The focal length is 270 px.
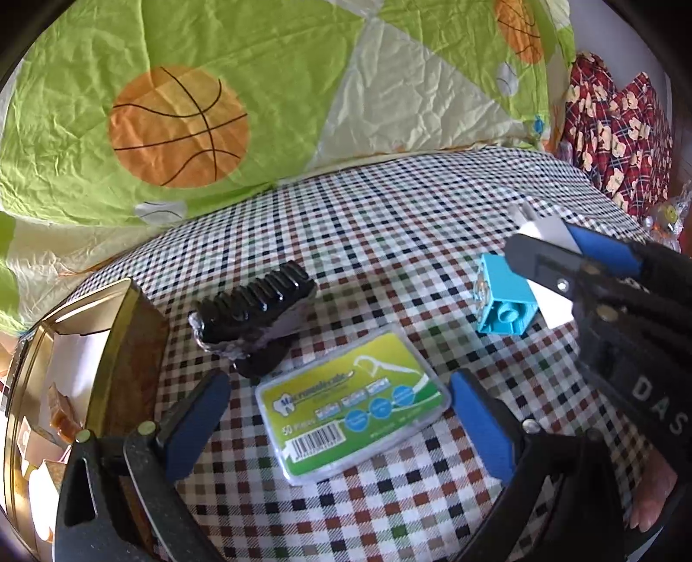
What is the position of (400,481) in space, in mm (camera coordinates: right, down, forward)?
(28, 84, 96)

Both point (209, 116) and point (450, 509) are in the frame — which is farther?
point (209, 116)

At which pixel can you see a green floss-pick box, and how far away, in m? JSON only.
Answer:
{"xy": [353, 407], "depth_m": 0.101}

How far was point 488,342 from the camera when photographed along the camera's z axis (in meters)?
0.136

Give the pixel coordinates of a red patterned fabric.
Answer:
(613, 129)

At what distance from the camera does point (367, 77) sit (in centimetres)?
22.8

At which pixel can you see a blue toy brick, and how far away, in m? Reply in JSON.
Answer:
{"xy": [504, 309], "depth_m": 0.124}

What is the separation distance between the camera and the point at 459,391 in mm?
95

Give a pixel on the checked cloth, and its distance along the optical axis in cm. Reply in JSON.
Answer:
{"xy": [389, 225], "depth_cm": 22.8}

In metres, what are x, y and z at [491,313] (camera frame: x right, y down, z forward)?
(0.092, 0.011, 0.139)

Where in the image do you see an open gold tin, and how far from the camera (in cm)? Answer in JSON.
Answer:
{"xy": [113, 346], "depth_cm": 11.4}

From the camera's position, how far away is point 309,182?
31.5 cm

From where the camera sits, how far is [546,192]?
24.5 centimetres

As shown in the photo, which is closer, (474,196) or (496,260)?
(496,260)

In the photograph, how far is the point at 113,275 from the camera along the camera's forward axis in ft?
0.850

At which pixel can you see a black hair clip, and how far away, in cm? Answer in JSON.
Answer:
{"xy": [255, 311], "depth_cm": 12.9}

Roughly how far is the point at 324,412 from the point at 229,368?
3.16 inches

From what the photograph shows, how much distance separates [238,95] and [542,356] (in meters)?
0.340

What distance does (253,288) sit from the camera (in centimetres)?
13.7

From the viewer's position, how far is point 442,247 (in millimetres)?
195

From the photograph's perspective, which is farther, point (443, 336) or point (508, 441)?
point (443, 336)

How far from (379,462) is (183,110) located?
13.04 inches

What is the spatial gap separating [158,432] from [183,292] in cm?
17.6
